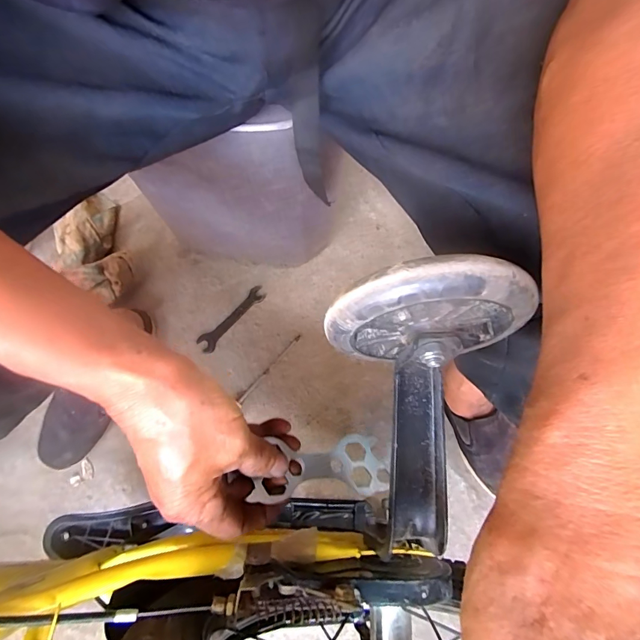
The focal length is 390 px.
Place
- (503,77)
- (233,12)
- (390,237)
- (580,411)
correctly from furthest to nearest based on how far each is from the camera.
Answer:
(390,237)
(233,12)
(503,77)
(580,411)

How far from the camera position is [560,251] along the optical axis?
148 millimetres

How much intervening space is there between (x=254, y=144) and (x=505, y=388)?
0.383 m

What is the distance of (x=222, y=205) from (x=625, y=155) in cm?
46.4

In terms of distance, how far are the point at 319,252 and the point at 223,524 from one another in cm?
53.3

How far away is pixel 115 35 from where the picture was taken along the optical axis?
0.292 m

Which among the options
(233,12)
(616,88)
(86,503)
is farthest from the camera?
(86,503)

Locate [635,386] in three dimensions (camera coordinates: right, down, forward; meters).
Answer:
(0.088, 0.019, 0.110)

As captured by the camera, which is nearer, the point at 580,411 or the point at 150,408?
the point at 580,411

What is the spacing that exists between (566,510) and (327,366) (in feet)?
1.768

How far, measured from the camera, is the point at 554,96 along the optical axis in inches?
6.48

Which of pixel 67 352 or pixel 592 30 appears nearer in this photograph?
pixel 592 30

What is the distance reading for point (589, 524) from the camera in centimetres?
10.4

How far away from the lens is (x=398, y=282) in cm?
16.7

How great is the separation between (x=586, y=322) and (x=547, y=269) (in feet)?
0.125

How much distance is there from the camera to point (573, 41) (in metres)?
0.159

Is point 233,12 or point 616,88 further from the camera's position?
point 233,12

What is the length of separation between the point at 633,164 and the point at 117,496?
0.674 metres

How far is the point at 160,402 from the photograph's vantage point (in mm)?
208

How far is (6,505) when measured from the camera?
1.879 ft

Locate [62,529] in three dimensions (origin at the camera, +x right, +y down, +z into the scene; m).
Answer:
(-0.307, 0.249, 0.470)

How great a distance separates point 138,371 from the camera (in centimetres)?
20.6

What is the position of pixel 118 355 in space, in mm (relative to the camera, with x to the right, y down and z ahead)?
(-105, 18, 205)
